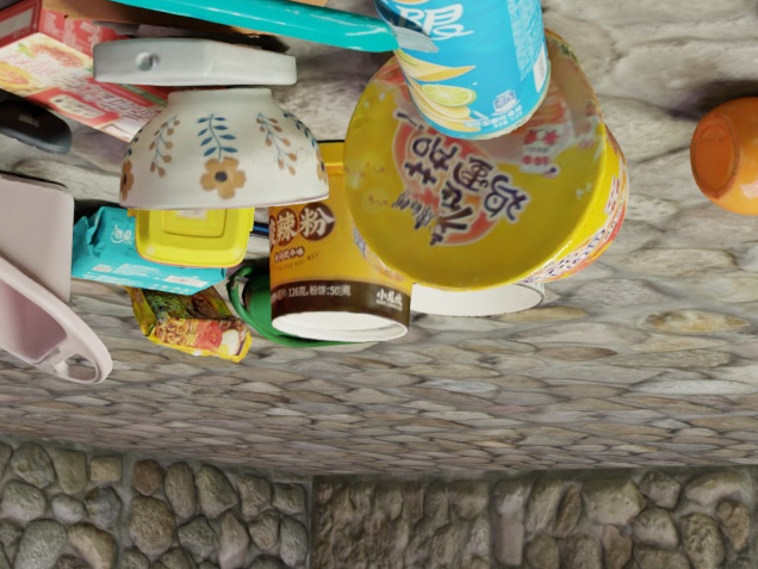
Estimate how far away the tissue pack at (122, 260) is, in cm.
91.9
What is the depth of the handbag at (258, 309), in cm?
101.0
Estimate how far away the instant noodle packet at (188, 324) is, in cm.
99.9
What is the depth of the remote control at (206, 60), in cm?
54.2
